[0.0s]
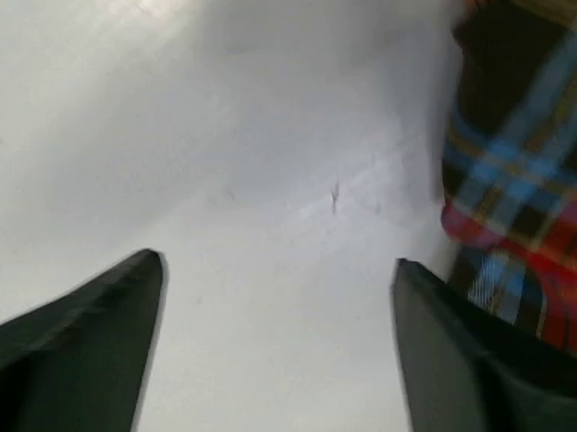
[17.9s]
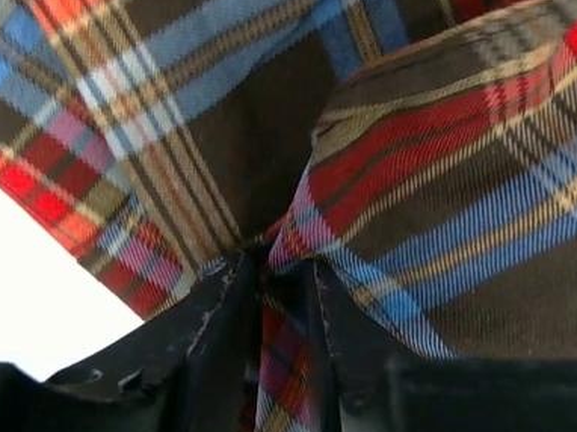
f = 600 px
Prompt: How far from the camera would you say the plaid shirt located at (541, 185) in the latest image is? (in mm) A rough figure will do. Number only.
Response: 137

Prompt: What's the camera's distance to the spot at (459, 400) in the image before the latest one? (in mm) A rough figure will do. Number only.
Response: 89

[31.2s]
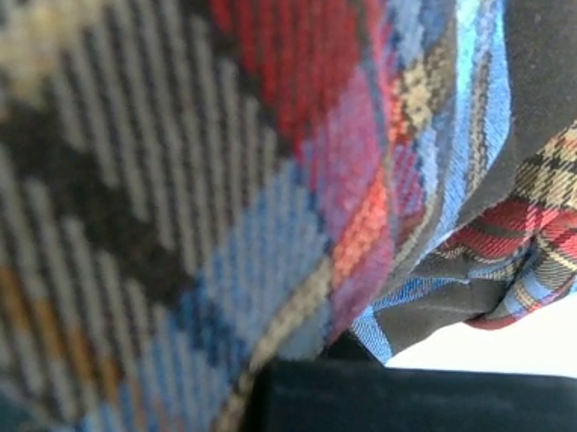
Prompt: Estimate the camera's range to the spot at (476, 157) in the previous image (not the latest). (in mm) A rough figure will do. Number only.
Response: 138

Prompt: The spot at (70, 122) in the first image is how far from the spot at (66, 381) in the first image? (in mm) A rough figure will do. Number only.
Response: 138

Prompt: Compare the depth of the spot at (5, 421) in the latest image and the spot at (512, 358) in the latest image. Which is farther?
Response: spot at (512, 358) in the latest image

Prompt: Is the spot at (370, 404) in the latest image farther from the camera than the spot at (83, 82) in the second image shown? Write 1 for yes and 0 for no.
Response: 0

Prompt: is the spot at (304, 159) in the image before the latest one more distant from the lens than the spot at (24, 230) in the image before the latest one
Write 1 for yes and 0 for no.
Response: 0

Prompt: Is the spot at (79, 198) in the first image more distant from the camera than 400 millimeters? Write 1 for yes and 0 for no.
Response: 0

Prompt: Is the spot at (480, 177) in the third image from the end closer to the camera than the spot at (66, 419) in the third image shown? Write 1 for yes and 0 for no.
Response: 0

